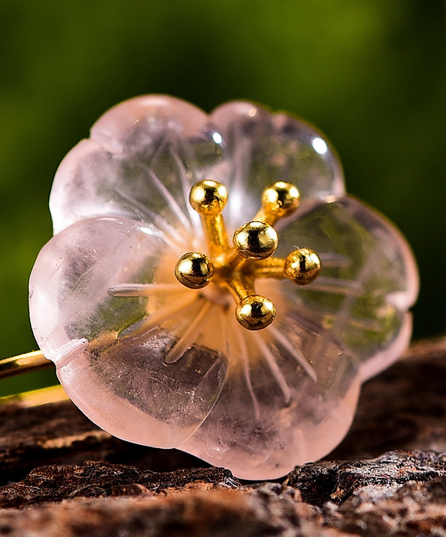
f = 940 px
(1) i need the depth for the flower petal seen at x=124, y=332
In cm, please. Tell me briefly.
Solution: Close to 4.0 cm.
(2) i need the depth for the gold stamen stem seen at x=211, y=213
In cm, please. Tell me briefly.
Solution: Close to 4.2 cm.
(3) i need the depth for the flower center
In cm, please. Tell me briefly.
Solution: Close to 4.0 cm.
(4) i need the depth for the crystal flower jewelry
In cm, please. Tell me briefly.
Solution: Close to 4.3 cm.
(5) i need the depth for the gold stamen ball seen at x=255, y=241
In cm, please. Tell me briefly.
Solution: Close to 3.9 cm.
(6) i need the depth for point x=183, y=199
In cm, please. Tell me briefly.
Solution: Close to 4.4 cm.
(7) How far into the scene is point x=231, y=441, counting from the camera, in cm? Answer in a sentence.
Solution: I'd estimate 4.1 cm.
